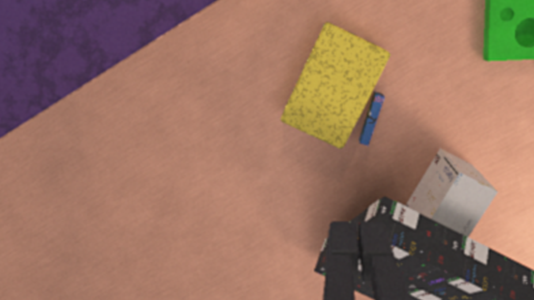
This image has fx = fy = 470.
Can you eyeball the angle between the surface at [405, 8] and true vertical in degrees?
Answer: 90°
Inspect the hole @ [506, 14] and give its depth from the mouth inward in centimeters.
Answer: 0.5 centimeters
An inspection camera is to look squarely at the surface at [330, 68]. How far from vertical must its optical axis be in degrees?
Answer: 0°
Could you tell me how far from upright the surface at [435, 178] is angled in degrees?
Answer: 0°
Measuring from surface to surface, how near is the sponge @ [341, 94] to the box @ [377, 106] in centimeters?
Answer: 0.8 centimeters
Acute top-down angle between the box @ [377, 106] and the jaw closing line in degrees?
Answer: 74°
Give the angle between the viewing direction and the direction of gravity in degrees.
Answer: 19°
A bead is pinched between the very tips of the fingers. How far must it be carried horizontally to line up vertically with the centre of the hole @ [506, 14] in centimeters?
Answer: 18.8 centimeters
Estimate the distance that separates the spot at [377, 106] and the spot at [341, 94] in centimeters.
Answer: 4.7 centimeters
